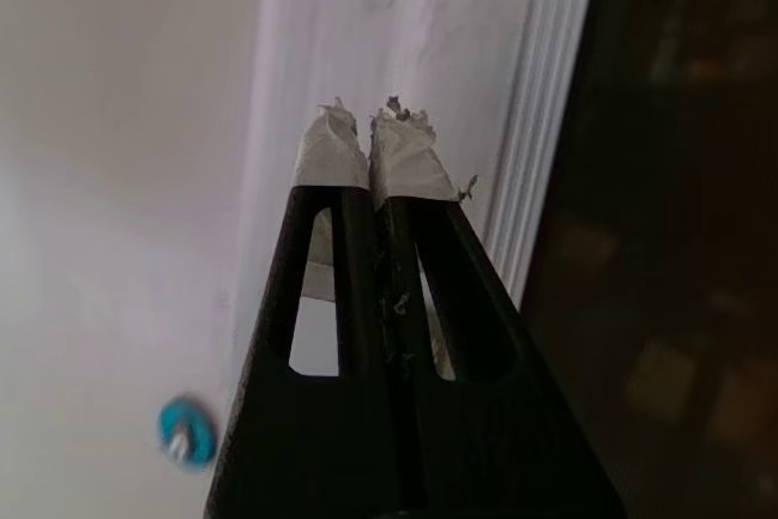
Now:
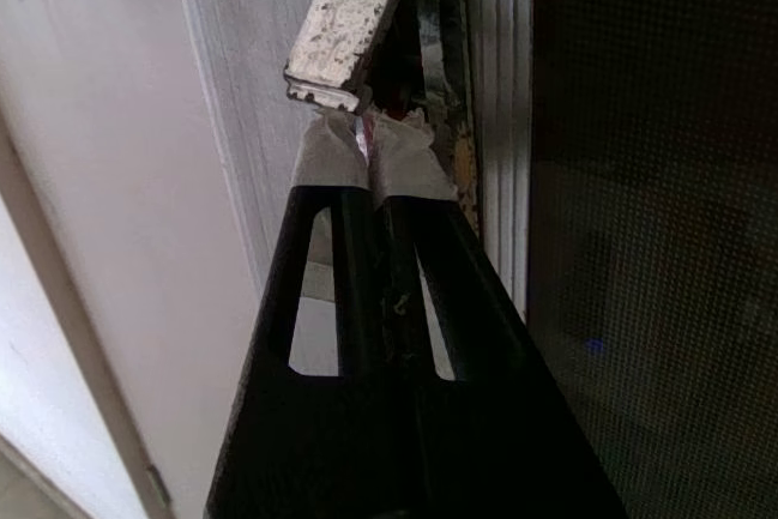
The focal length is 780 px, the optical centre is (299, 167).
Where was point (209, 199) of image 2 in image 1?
[57, 447]
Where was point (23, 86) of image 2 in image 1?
out of view
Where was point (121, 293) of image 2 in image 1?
out of view
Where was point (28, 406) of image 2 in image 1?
out of view
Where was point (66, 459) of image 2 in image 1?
out of view
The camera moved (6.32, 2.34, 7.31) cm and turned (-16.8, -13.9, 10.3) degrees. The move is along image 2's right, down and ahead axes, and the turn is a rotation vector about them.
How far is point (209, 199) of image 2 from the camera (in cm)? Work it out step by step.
In image 1: (57, 447)
Lens distortion: small
Without the rotation = (57, 447) rotated by (16.8, 13.9, -10.3) degrees = (291, 220)
Disparity in x = 291 − 209 = 82 px
Pixels from centre = 291 − 299 = -8 px
Depth = (focal length × move right − pixels from centre × move ahead) ÷ disparity = (780 × 6.32 − (-8) × 7.31) ÷ 82 = (4929.6 − (-58.48)) ÷ 82 = 4988.08 ÷ 82 = 60.8 cm
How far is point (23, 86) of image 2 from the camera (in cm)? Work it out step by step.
In image 1: out of view, so can't triangulate
Depth ≈ 74.7 cm
